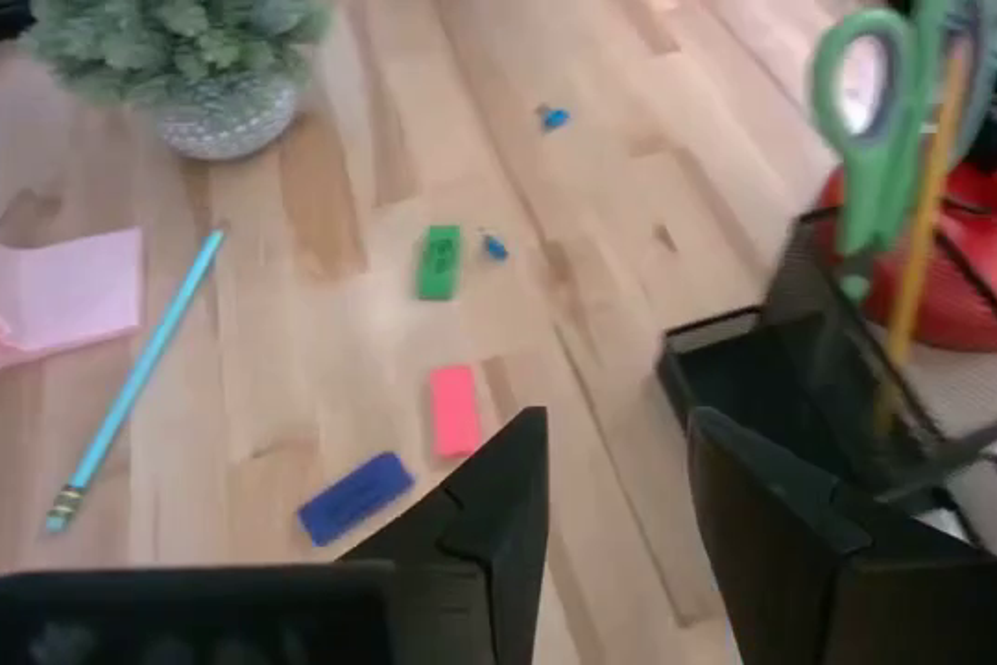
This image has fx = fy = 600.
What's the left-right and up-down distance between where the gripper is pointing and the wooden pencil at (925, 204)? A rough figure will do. right 126 millimeters / up 19 millimeters
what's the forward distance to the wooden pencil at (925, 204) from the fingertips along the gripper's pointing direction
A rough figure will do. about 140 millimeters
